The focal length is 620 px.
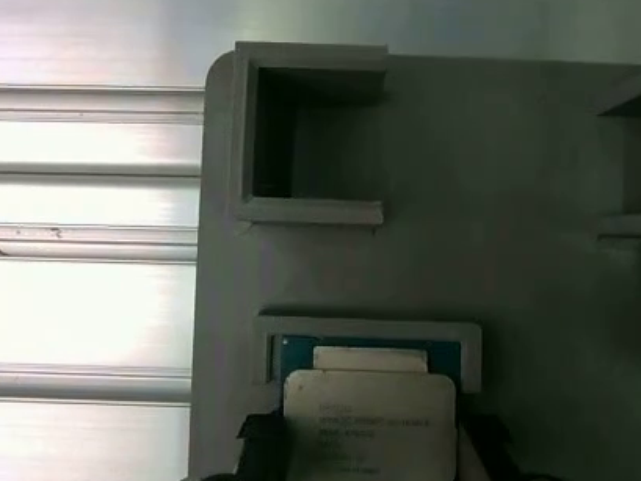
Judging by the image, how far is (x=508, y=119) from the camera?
0.166 meters

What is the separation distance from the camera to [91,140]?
17.7 cm

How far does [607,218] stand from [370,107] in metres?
0.070

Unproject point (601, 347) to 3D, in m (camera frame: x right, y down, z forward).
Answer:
(0.076, 0.029, 0.168)

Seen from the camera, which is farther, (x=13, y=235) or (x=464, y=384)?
(x=13, y=235)

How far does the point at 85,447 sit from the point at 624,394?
5.89 inches

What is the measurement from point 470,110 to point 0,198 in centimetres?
13.6

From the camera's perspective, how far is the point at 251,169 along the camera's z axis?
133 millimetres

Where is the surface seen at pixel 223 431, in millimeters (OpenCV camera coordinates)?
(-26, 51, 170)

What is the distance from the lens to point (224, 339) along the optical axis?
17.0 cm

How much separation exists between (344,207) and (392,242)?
0.135 feet

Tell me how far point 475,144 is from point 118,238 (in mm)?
104

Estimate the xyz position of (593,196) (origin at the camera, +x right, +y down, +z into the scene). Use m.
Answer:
(0.074, -0.012, 0.166)

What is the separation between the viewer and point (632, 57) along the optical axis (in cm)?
17.0

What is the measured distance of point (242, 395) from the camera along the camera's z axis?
6.69 inches

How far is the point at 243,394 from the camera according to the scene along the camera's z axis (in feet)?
0.557

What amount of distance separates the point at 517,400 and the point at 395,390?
38 mm

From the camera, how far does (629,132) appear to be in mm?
165

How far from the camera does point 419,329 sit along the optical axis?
159mm

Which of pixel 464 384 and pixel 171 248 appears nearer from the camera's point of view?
pixel 464 384
